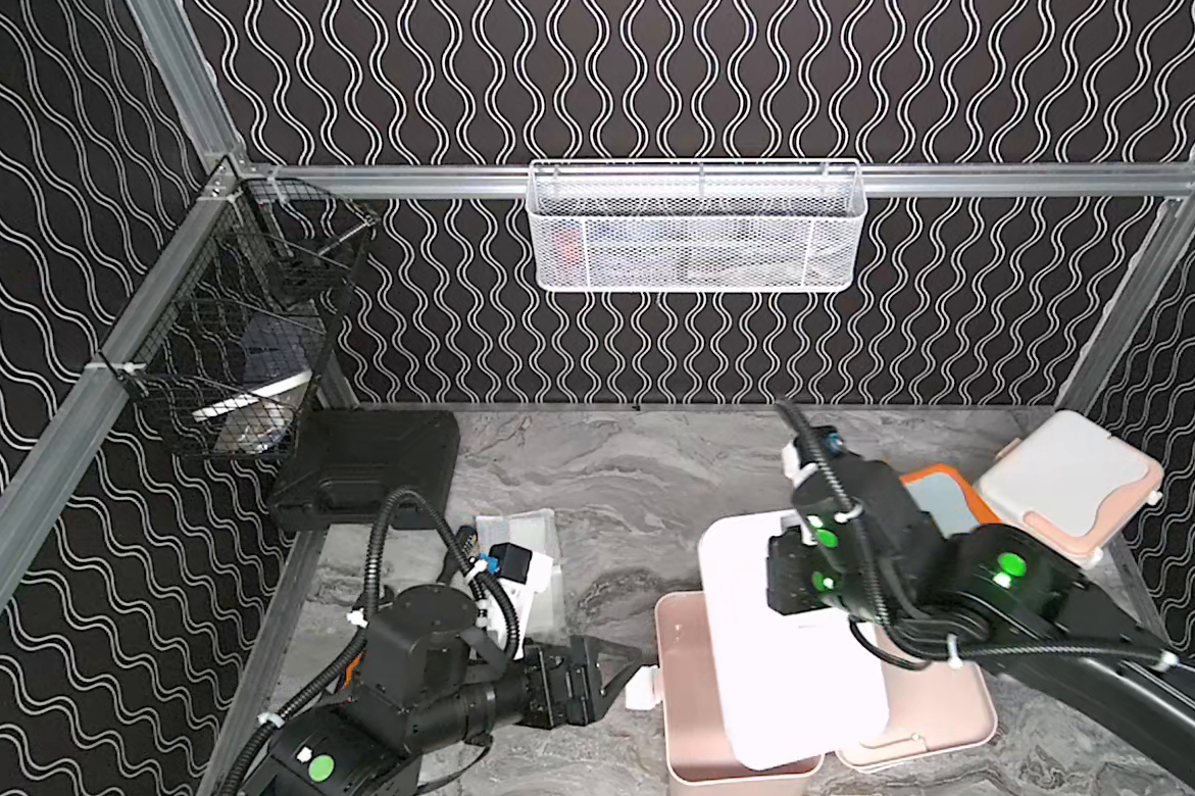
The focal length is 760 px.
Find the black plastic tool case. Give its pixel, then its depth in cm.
(402, 464), 109.3 cm
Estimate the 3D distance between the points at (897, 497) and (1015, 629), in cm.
10.4
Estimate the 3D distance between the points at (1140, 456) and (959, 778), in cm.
47.1
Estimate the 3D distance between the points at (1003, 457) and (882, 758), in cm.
43.8
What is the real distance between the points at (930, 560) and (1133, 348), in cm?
84.2
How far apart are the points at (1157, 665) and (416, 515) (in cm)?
87.6
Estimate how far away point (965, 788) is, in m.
0.861
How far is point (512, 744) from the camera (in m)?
0.891
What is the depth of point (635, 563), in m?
1.046
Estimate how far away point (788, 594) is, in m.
0.605
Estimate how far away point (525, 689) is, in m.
0.595
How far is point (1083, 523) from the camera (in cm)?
89.7
